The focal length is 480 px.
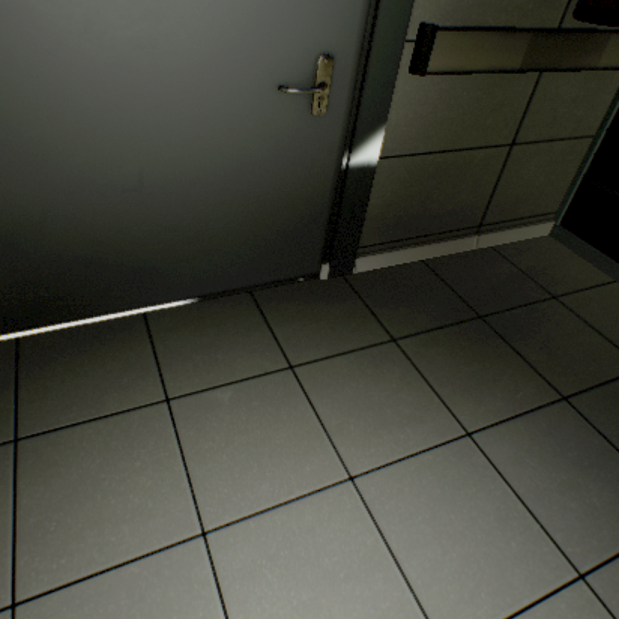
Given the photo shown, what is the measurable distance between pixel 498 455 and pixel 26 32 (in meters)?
2.04

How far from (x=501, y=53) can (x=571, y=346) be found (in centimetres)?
135

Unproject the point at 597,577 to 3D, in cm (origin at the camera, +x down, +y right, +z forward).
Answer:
(78, 84, 157)

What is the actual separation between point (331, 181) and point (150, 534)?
147 cm

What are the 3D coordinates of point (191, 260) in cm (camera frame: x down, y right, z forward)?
(-22, -51, 202)

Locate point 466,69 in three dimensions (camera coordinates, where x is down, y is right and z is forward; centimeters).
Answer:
(-100, 65, 194)

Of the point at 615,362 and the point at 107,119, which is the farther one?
the point at 615,362

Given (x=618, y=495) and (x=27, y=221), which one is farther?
(x=618, y=495)

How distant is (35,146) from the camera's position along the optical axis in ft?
4.76

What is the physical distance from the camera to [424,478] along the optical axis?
5.64 ft

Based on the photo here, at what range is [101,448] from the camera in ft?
5.32

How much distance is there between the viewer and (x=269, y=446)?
172 centimetres

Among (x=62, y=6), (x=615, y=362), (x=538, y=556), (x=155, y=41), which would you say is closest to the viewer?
(x=62, y=6)

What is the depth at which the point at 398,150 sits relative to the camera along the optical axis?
2.13 meters

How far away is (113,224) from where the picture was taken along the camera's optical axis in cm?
175

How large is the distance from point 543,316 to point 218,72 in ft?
6.26

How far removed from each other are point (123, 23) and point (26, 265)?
0.93 metres

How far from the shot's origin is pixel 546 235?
121 inches

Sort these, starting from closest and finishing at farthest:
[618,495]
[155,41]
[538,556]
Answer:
[155,41] → [538,556] → [618,495]

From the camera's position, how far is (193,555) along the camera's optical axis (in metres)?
1.44

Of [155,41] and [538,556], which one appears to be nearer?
[155,41]

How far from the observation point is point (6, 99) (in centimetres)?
133

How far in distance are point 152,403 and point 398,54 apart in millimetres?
1614
